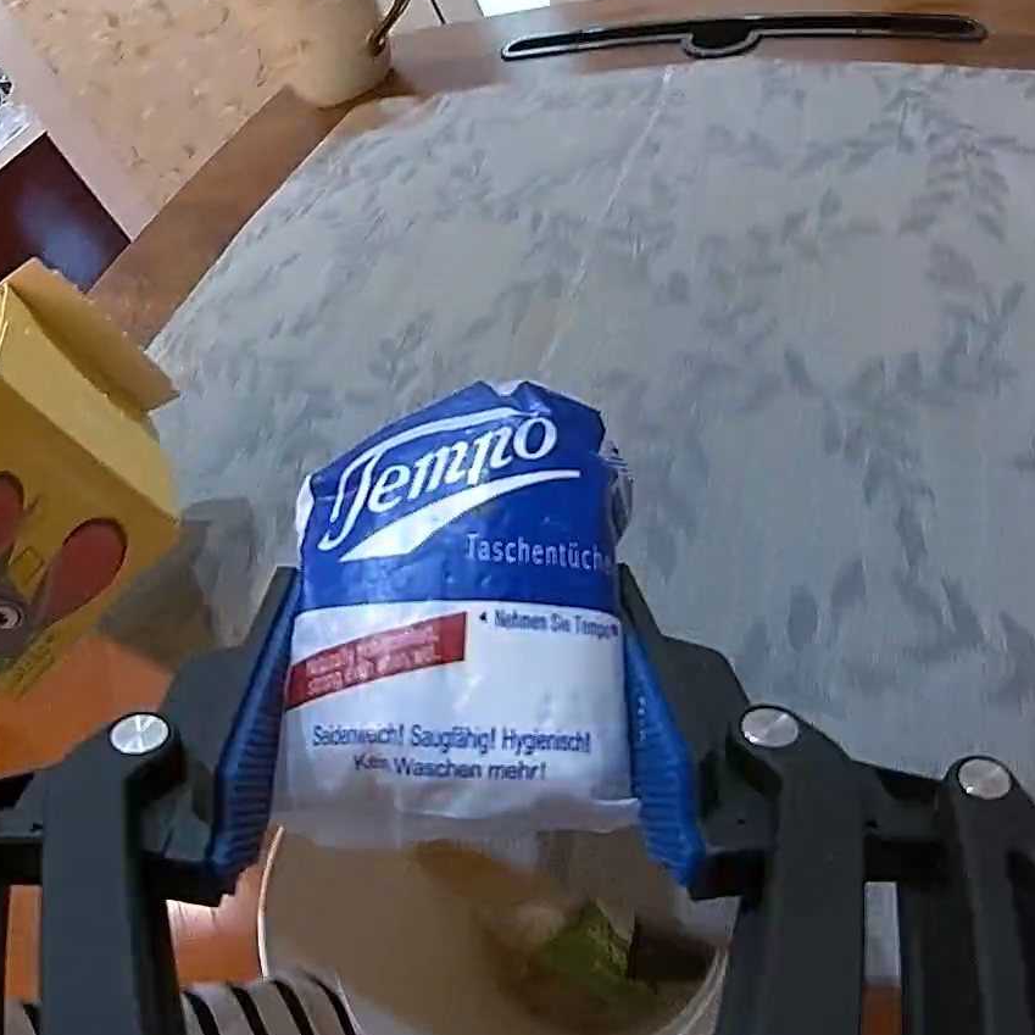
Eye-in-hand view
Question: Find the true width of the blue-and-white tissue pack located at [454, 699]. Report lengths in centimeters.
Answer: About 4.3 centimeters, judging by the image.

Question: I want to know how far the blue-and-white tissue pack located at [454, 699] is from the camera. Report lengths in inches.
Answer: Close to 3.3 inches.

